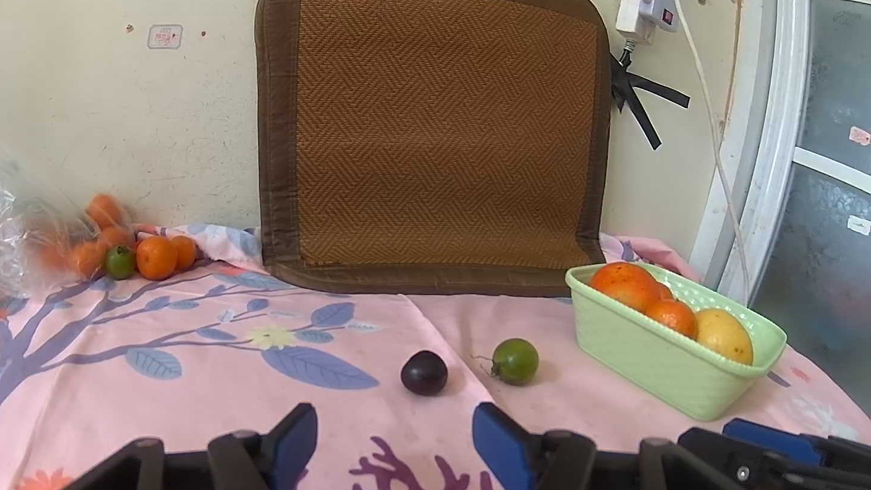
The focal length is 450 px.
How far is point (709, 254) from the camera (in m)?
0.59
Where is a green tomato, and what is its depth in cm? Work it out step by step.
Position in the image: (516, 361)
Edges: (507, 384), (522, 339)
Apparent size = √((522 − 507)² + (384 − 339)²) = 47 px
True size ≈ 2.9 cm
Distance = focal length × true size / apparent size = 450 × 2.9 / 47 = 27.8 cm
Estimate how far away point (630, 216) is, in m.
0.55
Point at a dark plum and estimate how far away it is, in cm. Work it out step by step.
Position in the image: (425, 372)
Edges: (408, 391), (442, 358)
Apparent size = √((442 − 408)² + (391 − 358)²) = 47 px
True size ≈ 2.6 cm
Distance = focal length × true size / apparent size = 450 × 2.6 / 47 = 24.9 cm
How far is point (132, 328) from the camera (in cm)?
25.9
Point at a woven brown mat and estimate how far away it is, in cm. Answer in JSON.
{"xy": [439, 131], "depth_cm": 42.0}
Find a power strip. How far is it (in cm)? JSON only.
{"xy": [635, 14], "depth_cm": 38.0}
